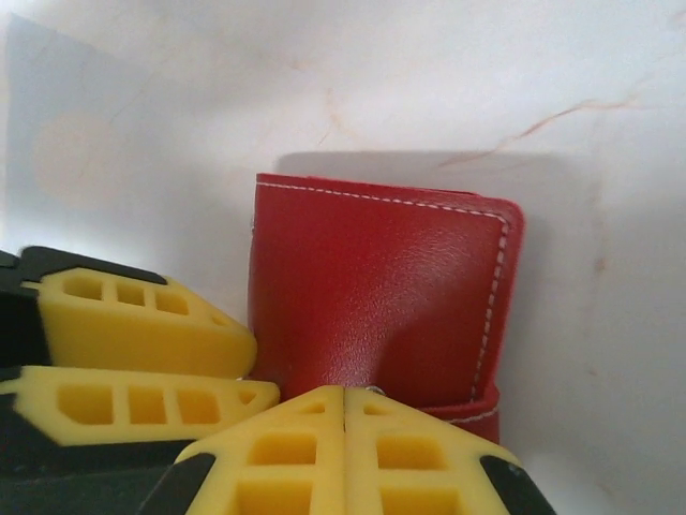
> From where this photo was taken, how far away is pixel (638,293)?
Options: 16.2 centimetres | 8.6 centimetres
8.6 centimetres
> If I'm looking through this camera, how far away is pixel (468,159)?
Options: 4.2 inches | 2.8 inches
4.2 inches
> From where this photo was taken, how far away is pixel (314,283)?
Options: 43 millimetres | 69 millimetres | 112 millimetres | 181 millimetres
112 millimetres
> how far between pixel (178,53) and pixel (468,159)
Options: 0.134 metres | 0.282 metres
0.134 metres
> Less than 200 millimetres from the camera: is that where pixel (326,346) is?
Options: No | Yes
Yes
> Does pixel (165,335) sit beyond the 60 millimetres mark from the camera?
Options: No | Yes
Yes
